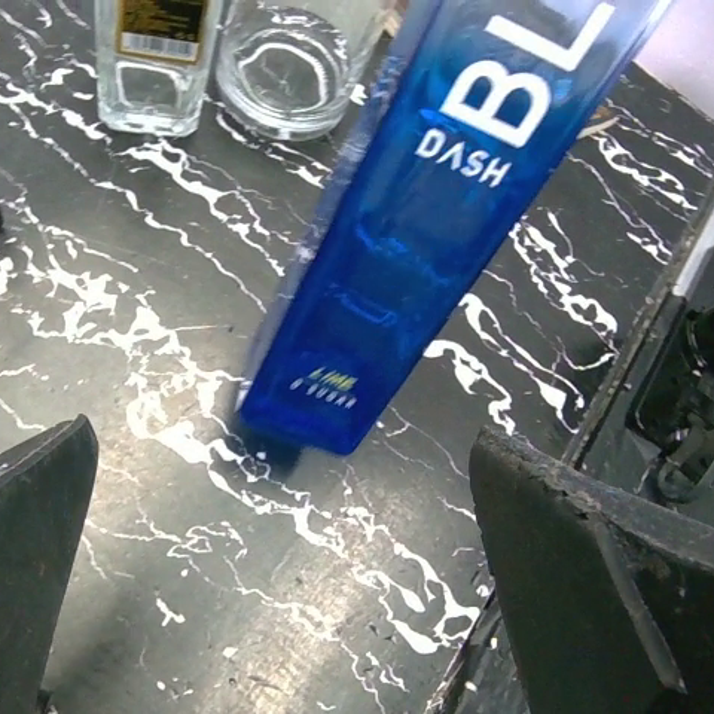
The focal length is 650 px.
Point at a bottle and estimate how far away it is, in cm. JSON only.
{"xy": [156, 36], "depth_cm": 33.6}
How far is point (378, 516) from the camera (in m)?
0.353
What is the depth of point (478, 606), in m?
0.349
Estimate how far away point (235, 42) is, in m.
0.434
